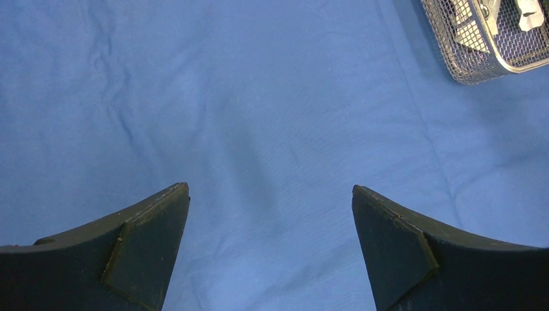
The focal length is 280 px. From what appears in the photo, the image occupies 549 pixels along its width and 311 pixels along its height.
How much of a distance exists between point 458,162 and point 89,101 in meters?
0.411

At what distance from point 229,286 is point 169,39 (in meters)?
0.258

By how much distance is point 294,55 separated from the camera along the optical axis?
0.311m

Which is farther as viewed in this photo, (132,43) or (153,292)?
(132,43)

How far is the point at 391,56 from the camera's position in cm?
33.2

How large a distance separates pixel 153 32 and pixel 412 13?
30.5 cm

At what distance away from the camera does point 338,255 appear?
0.972 feet

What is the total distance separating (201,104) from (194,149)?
0.154ft

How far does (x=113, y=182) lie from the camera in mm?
265

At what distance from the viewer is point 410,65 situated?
0.335 metres

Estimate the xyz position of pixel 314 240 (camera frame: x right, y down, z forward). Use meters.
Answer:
(0.043, 0.087, 0.293)

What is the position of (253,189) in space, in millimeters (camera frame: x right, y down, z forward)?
(-21, 33, 288)

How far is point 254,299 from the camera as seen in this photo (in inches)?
10.89

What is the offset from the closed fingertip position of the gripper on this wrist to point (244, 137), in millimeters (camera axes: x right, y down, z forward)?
(-29, -39, 142)

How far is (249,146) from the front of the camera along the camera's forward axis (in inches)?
11.48

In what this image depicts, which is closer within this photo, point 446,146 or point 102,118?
point 102,118

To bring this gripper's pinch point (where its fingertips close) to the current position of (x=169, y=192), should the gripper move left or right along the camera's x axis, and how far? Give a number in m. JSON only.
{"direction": "left", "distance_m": 0.046}

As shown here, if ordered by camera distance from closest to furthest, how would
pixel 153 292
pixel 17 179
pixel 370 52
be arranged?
pixel 153 292, pixel 17 179, pixel 370 52

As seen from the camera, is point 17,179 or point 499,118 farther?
point 499,118

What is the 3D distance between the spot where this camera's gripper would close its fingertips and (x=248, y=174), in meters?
0.141

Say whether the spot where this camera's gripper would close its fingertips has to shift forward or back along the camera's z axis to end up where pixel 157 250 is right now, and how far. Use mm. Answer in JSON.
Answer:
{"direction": "back", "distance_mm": 39}

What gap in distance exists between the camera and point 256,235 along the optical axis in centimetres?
28.4

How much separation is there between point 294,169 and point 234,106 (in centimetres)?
9.1

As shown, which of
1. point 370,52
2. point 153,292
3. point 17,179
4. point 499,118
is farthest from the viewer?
point 499,118

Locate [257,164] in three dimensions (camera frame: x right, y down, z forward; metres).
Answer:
(-0.017, 0.008, 0.291)

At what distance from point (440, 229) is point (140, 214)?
10.0 centimetres

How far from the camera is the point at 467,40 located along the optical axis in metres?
0.296
